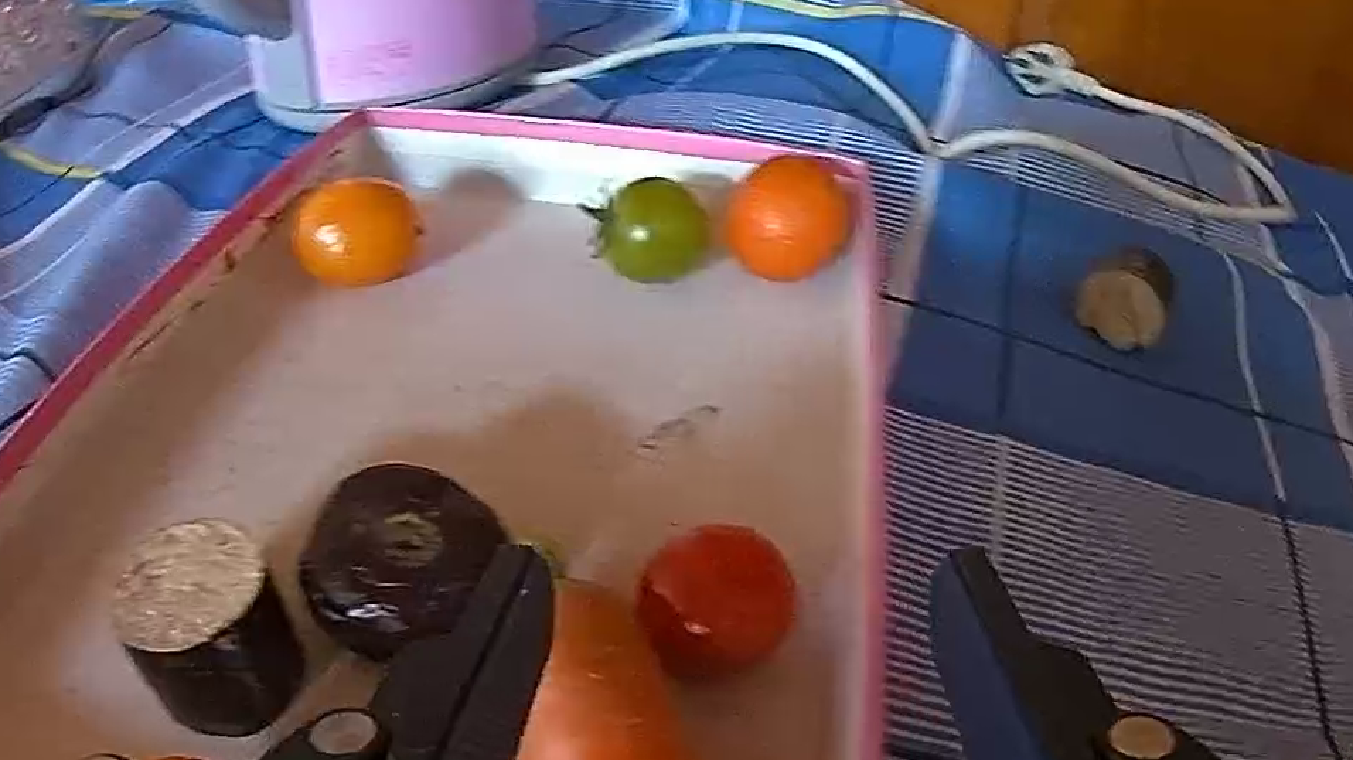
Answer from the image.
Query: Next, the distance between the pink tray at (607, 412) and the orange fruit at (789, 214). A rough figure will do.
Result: 3in
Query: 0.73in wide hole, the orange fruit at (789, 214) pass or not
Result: no
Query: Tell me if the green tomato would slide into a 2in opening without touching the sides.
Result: yes
